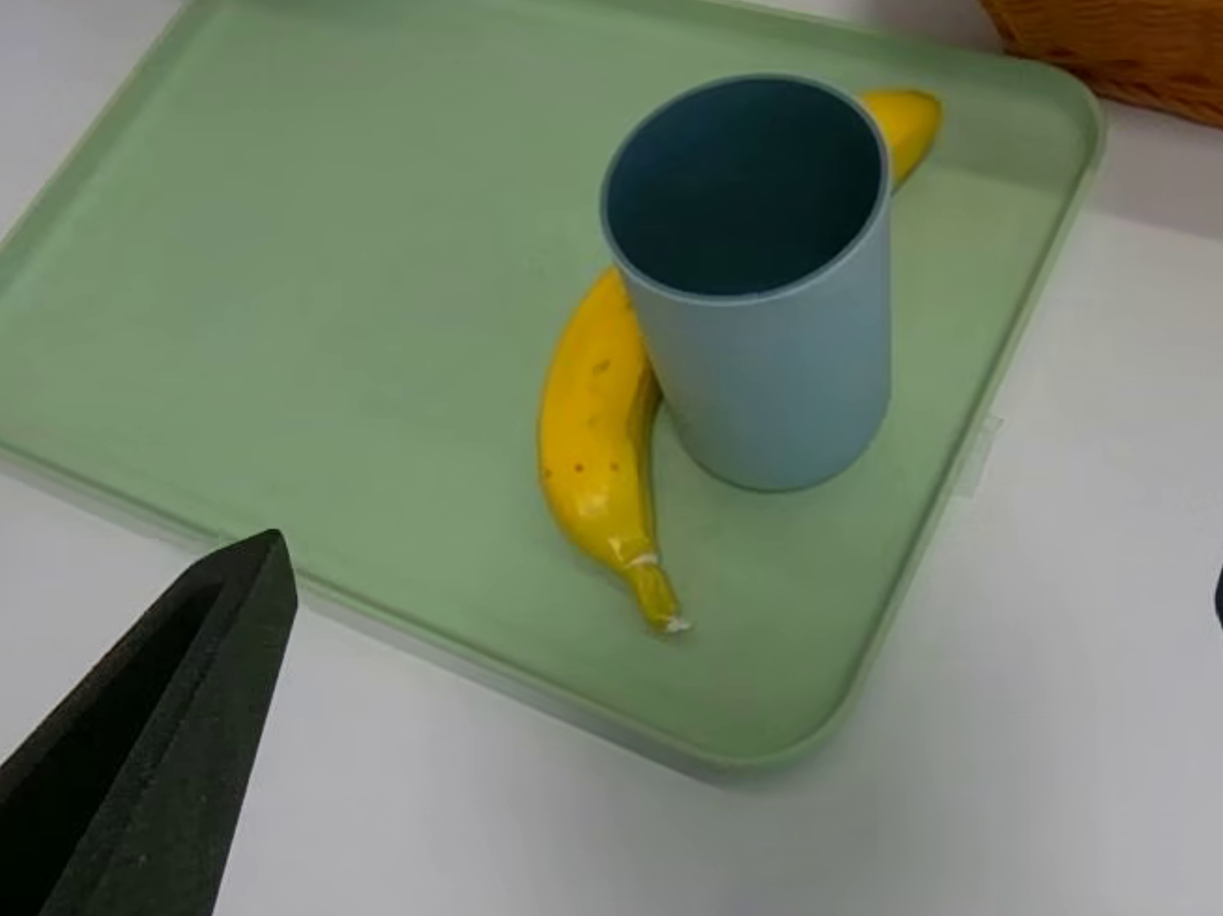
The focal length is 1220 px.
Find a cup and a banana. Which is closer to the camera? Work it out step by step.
Cup: pixel (750, 167), depth ~ 32.9 cm
Banana: pixel (601, 395), depth ~ 36.3 cm
Comparison: 32.9 < 36.3
Closer to the camera: cup
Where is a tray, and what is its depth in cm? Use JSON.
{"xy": [242, 339], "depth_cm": 44.5}
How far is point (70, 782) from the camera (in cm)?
8.7
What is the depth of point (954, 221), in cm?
40.3
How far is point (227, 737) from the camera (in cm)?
10.2
